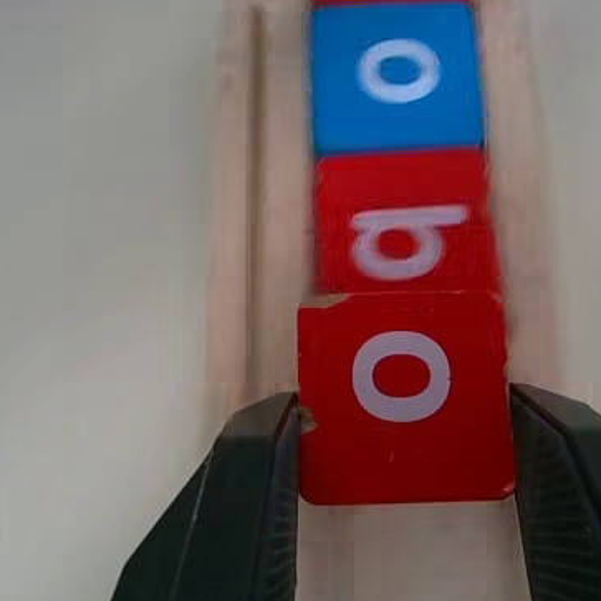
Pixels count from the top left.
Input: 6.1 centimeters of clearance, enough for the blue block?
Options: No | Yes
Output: Yes
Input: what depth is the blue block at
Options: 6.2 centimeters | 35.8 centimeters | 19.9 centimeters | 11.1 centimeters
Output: 11.1 centimeters
